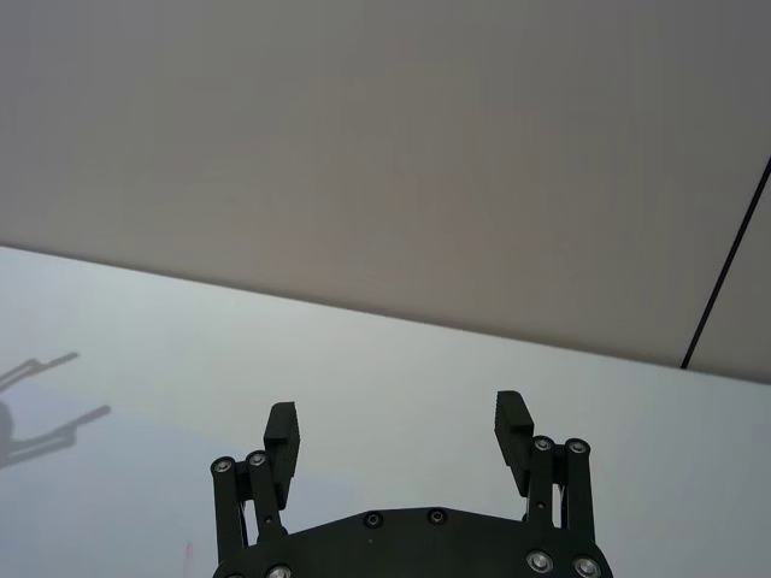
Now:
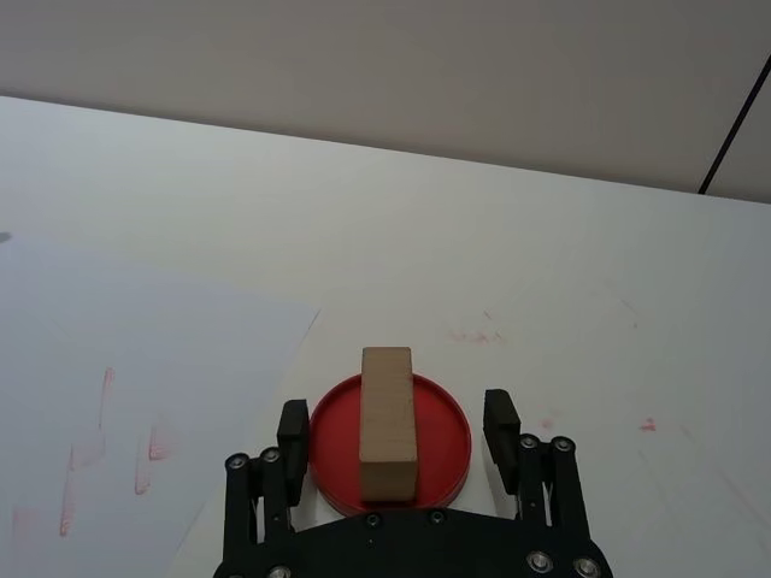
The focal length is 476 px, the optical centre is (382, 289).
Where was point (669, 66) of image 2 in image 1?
[640, 274]
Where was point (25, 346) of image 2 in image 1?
[123, 517]
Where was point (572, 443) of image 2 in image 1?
on the gripper
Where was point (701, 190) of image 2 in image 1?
[683, 365]
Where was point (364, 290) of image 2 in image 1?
[390, 468]
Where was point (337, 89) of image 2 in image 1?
[371, 274]
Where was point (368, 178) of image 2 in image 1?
[394, 352]
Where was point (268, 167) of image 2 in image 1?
[312, 339]
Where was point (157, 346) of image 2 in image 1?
hidden
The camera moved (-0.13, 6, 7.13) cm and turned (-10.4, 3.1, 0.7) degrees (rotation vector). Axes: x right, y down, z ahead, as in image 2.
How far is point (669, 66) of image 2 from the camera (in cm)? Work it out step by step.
Same point in image 1: (640, 274)
Lens distortion: small
Corrected for the turn = (640, 274) rotated by (10.4, -3.1, -0.7) degrees = (612, 185)
Disparity in y = 185 − 66 = 119 px
Pixels from centre = 185 − 289 = -104 px
Depth = (focal length × move down − pixels from centre × move ahead) ÷ disparity = (476 × 6 − (-104) × 7.13) ÷ 119 = (2856 − (-741.52)) ÷ 119 = 3597.52 ÷ 119 = 30.2 cm
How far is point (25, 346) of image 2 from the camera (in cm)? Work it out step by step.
Same point in image 1: (123, 517)
Lens distortion: small
Corrected for the turn = (123, 517) rotated by (10.4, -3.1, -0.7) degrees = (110, 426)
Disparity in x = 110 − 25 = 85 px
Pixels from centre = 110 − 382 = -272 px
Depth = (focal length × move right − pixels from centre × move ahead) ÷ disparity = (476 × (-0.13) − (-272) × 7.13) ÷ 85 = (-61.88 − (-1939.36)) ÷ 85 = 1877.48 ÷ 85 = 22.1 cm
